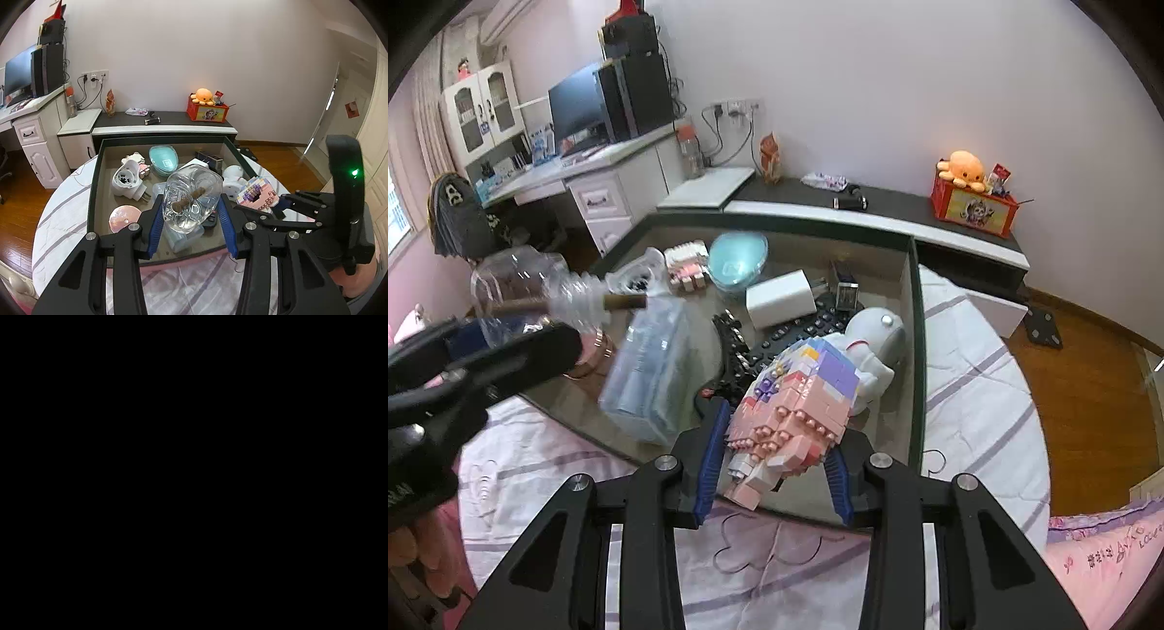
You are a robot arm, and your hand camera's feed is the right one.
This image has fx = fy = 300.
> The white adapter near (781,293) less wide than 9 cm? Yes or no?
yes
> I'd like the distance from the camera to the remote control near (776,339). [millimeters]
218
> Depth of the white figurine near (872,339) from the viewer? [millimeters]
171
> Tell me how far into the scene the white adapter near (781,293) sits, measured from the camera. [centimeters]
21.8
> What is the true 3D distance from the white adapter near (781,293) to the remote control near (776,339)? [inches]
1.3
